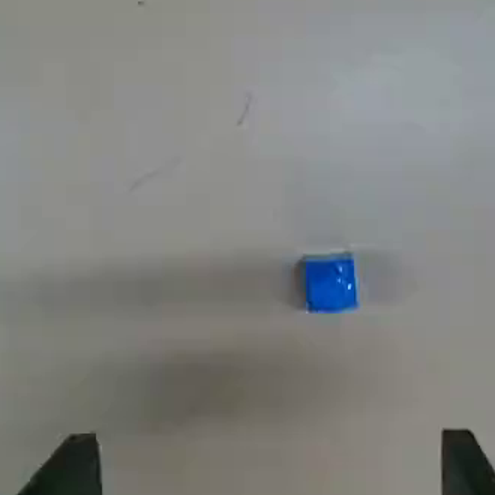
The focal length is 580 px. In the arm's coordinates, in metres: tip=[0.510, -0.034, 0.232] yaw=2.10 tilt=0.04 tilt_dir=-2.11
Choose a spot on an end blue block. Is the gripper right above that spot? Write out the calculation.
End blue block: pixel (330, 273)
Spot straight below the gripper: (303, 288)
Gap right in the image ≈ 0.017 m
Gap up in the image ≈ 0.013 m
Image right, in the arm's axes = (cos(yaw), sin(yaw)) = (cos(2.10), sin(2.10)) = (-0.505, 0.863)
Image up, in the arm's axes = (-sin(yaw), cos(yaw)) = (-0.863, -0.505)
Move = gap right × image right + gap up × image up = 0.017 × (-0.505, 0.863) + 0.013 × (-0.863, -0.505) = (-0.020, 0.008) m
Target = tip + move = (0.510, -0.034) + (-0.020, 0.008) = (0.490, -0.026) m
Distance to move = √((-0.020)² + 0.008²) = 0.022 m
Lined up (within 0.02 m)? 0.022 ≥ 0.02, so no
